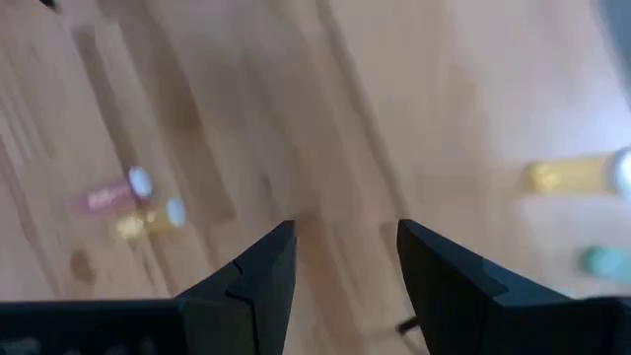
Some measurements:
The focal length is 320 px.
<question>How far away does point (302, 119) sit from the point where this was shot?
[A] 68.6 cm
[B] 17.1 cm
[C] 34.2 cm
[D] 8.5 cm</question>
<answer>C</answer>
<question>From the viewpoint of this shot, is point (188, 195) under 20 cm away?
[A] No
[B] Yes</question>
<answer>A</answer>
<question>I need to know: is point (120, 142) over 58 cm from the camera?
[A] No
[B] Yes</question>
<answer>A</answer>
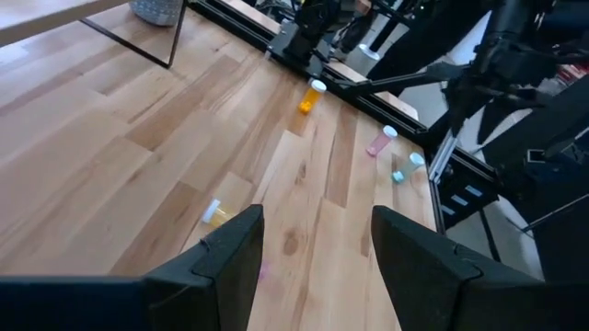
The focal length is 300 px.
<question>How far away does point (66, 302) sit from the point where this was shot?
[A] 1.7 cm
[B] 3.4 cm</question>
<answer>B</answer>
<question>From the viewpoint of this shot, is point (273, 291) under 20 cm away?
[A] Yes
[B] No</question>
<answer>B</answer>
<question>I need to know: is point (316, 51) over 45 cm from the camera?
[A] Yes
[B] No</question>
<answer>A</answer>
